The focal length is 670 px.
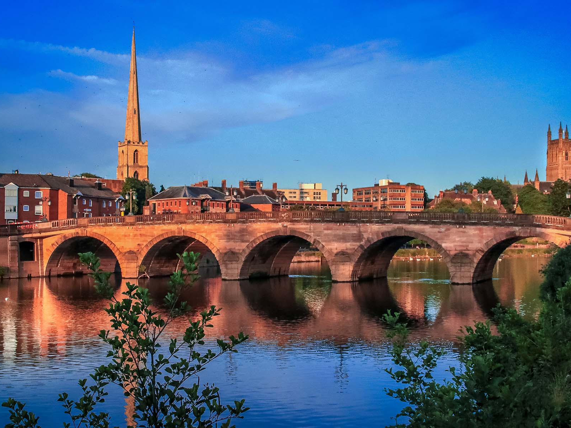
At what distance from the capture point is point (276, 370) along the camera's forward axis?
919 inches

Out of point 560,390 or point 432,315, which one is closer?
point 560,390

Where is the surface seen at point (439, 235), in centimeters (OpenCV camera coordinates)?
(1121, 160, 4840)

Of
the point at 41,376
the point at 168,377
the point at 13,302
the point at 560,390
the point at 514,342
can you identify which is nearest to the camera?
the point at 168,377

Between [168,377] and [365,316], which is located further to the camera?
[365,316]

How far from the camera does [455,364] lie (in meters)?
23.1

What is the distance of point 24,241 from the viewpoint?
64.4 metres

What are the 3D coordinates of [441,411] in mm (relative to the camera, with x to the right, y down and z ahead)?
(2288, 2894, 9699)

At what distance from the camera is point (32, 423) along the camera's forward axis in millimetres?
9734

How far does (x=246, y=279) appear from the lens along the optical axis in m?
57.1

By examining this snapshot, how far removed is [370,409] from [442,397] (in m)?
8.96

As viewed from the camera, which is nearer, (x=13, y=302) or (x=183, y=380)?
(x=183, y=380)

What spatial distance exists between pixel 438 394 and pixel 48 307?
36078mm

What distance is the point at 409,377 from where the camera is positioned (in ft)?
34.2

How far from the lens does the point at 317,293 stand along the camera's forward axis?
4913 centimetres

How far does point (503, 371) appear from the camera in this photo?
13804 mm

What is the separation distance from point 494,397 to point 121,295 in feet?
123

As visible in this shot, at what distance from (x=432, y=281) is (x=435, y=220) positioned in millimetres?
8900

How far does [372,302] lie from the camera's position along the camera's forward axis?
141 feet

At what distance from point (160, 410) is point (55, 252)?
56.8 meters

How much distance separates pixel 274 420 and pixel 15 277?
5078 cm

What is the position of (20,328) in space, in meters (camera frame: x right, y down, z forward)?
(-13.43, 5.80, 33.89)

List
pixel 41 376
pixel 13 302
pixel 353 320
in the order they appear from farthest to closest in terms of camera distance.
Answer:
pixel 13 302
pixel 353 320
pixel 41 376
